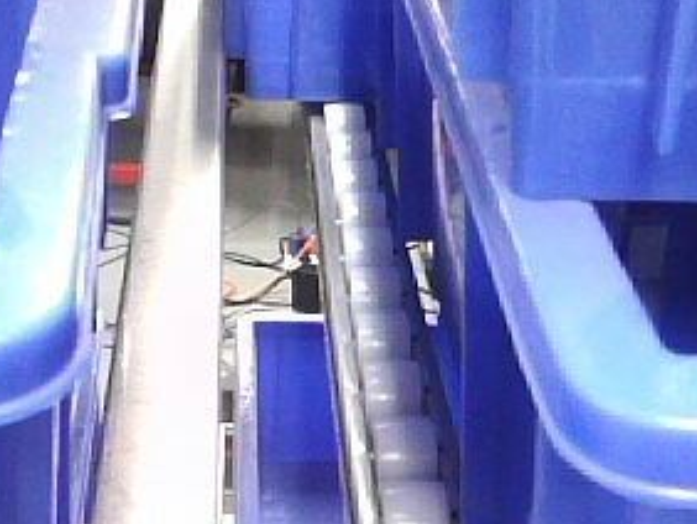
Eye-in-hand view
Is the spot at pixel x=517, y=50 at less than 0.5 m from the camera? (Y/N)
=> Y
Is the spot at pixel x=468, y=399 nearer to the point the photo was taken from than the spot at pixel x=525, y=305? (Y/N)
=> N
I'd like to know the distance between the spot at pixel x=525, y=305 and the spot at pixel x=468, y=399.
=> 0.150 m
Is the spot at pixel x=495, y=520 less than 0.18 m from the camera? (Y/N)
=> N
Is the spot at pixel x=431, y=250 less than 0.26 m from the camera? (Y/N)
=> N
